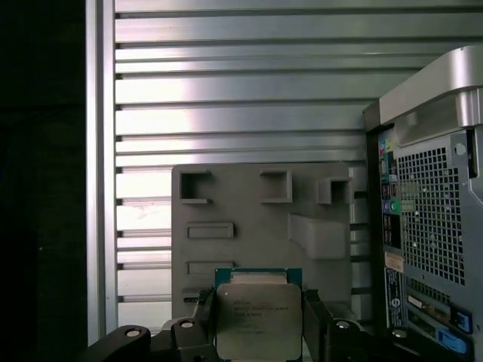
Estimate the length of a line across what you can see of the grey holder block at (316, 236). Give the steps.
Actual span ≈ 3.1 cm
Endpoints: (313, 258), (320, 219)
Span in the image = √((320 - 313)² + (258 - 219)²) = 40 px
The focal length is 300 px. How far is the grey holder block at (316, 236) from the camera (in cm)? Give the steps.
Depth = focal length · actual span / span in the image = 300 · 3.1 / 40 = 23.2 cm
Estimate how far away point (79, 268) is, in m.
1.18
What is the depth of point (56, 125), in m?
1.21
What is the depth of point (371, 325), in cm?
36.9
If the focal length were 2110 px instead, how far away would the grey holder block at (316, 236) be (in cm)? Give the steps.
Depth = focal length · actual span / span in the image = 2110 · 3.1 / 40 = 163.5 cm
